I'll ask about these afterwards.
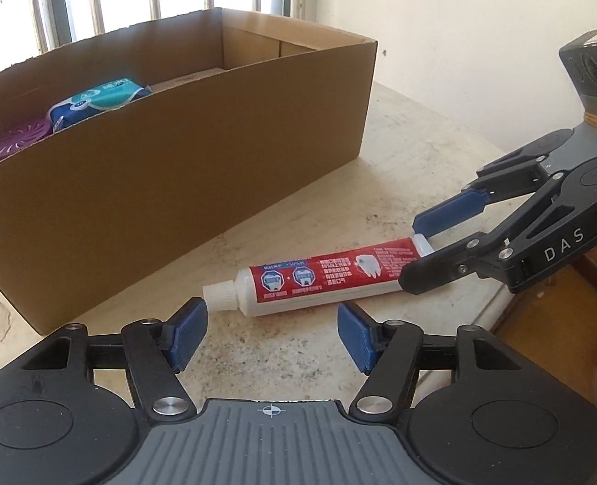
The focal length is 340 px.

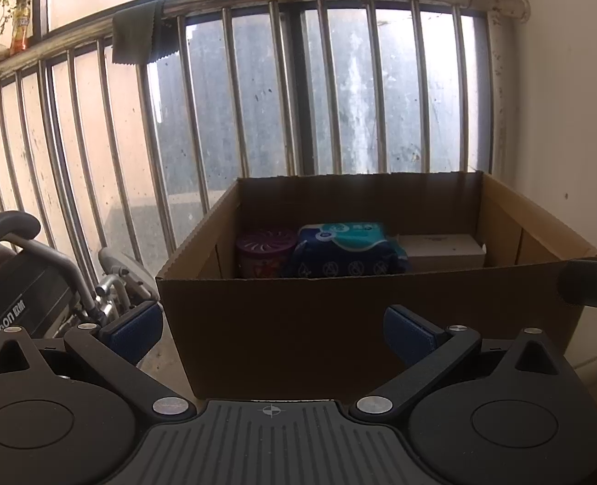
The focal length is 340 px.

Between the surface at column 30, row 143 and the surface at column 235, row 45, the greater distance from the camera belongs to the surface at column 30, row 143.
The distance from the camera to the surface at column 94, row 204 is 71.1 inches.
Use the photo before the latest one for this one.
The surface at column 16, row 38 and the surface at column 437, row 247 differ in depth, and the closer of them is the surface at column 437, row 247.
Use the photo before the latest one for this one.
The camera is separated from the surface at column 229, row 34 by 13.2 inches.
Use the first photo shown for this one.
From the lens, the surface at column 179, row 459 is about 1.8 inches away.
